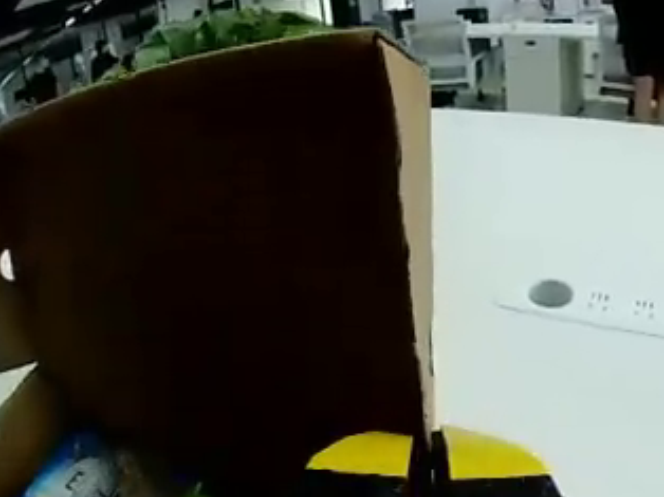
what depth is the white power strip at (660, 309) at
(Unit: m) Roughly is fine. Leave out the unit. 0.31
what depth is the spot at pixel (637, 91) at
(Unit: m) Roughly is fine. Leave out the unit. 2.05
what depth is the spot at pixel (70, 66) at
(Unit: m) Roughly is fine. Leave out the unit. 4.91
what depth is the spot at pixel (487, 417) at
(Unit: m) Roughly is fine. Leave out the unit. 0.28
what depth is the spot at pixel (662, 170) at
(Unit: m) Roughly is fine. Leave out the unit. 0.52
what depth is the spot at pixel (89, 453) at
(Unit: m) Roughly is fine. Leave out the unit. 0.22
